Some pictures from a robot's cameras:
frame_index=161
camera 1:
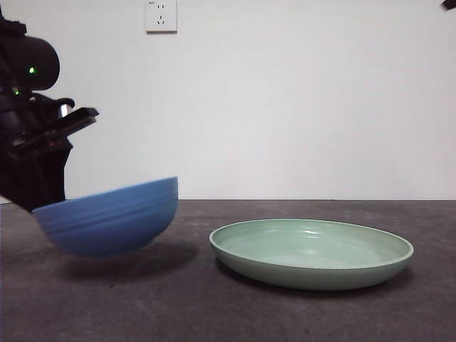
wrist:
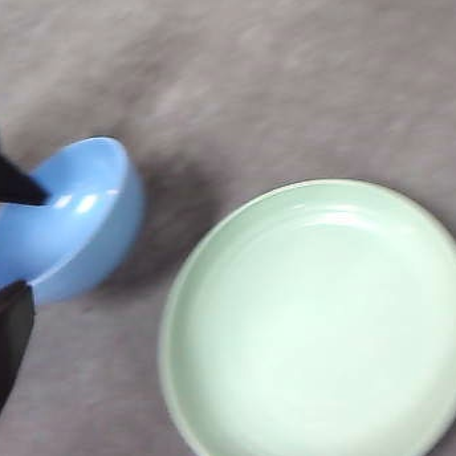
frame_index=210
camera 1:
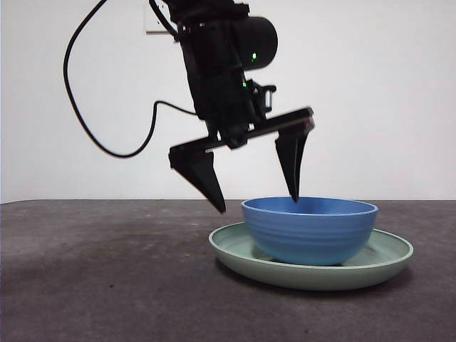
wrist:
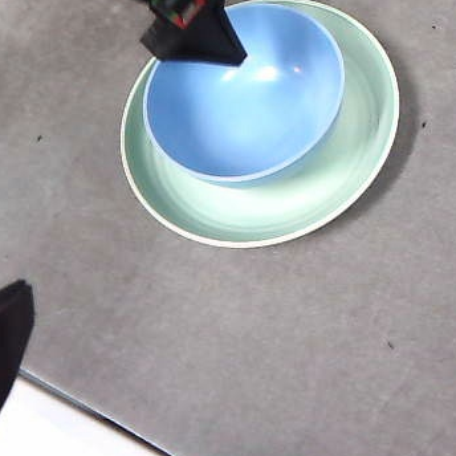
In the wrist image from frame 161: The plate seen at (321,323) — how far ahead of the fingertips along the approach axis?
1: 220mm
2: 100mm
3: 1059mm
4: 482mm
1: 220mm
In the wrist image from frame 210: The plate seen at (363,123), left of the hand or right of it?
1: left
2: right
2: right
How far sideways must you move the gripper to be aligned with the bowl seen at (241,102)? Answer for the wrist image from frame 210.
Left 8mm.
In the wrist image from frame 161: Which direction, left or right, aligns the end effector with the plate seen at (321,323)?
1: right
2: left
1: right
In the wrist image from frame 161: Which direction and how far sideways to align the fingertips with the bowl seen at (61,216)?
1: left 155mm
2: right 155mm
1: left 155mm
